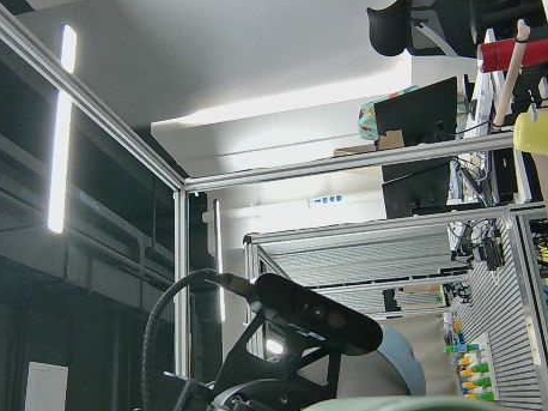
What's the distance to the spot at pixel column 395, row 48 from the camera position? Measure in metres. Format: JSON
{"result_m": 3.14}
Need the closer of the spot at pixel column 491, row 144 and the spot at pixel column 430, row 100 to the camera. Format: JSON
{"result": "spot at pixel column 491, row 144"}
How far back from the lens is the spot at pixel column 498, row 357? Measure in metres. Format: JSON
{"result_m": 2.38}
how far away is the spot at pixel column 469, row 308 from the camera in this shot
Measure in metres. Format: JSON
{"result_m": 3.03}
